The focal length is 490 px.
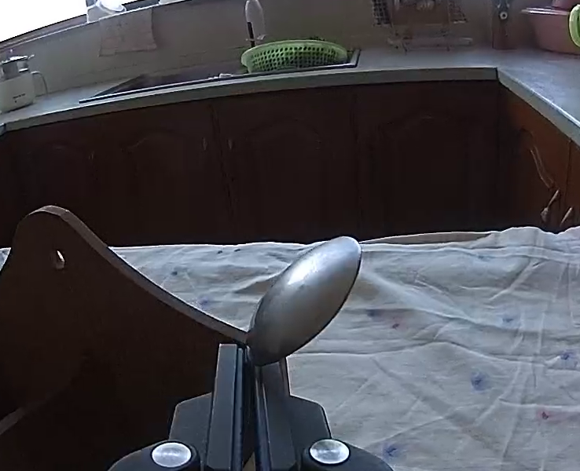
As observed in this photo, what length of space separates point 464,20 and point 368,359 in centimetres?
131.7

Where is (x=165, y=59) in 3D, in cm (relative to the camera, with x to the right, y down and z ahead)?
(-44.7, -64.9, 165.4)

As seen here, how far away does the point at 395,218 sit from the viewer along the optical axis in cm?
123.4

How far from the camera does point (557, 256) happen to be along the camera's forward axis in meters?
0.38

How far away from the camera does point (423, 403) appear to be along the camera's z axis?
27.7 cm

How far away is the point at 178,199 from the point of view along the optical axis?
1.32 m

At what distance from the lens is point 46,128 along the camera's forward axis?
50.29 inches

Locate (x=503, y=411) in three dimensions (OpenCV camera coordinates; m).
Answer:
(0.131, 0.105, 0.259)

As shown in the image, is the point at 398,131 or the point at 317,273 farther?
the point at 398,131

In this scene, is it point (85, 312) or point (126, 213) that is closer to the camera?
point (85, 312)

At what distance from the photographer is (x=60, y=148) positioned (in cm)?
130.2

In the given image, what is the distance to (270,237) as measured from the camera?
51.93 inches

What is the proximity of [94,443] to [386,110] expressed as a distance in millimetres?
1083

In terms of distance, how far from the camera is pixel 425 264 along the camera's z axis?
0.41 meters

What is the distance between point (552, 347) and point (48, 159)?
140.8 cm

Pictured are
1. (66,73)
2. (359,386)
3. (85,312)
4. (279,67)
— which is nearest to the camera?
(85,312)

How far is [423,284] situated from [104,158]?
1.14 m

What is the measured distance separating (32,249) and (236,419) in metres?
0.09

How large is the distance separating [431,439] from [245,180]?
1.06 meters

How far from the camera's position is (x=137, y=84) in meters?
1.54

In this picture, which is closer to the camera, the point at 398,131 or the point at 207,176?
the point at 398,131

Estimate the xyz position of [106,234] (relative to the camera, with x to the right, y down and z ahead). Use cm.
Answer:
(-55.8, -0.3, 140.7)

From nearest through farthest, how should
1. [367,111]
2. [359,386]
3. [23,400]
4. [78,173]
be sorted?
[23,400]
[359,386]
[367,111]
[78,173]
